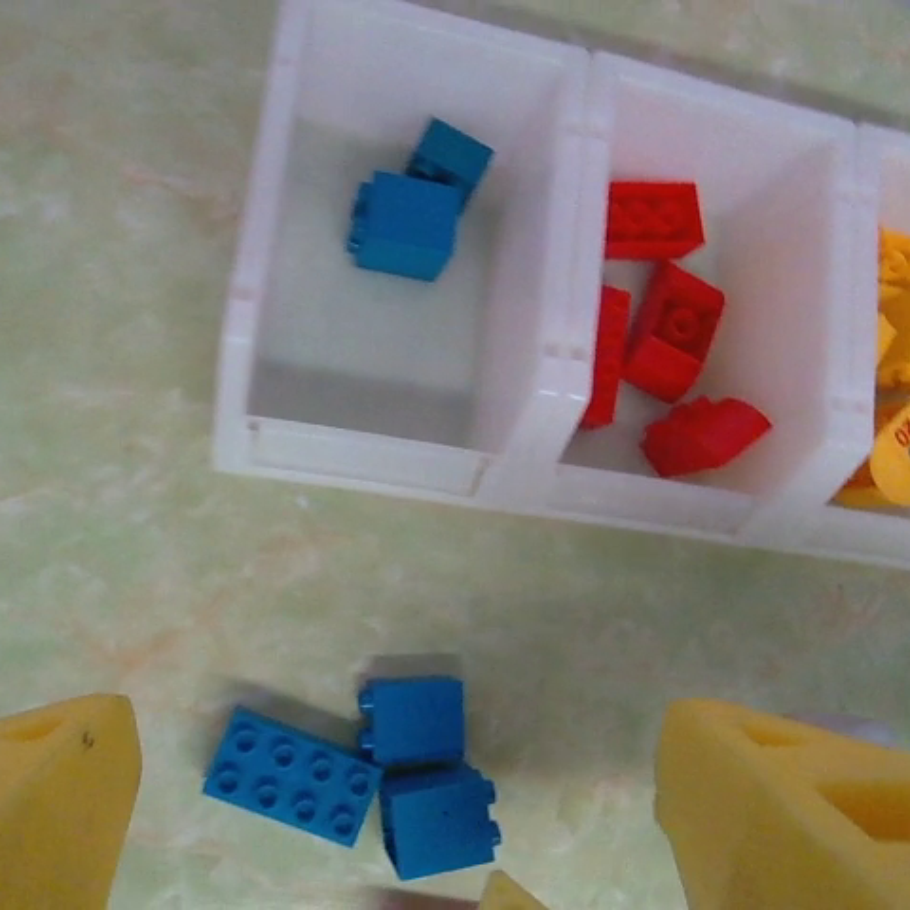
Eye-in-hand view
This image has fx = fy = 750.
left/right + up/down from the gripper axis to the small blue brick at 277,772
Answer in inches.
1.8 inches left, then 7.0 inches down
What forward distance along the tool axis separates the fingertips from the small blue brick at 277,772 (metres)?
0.123 metres
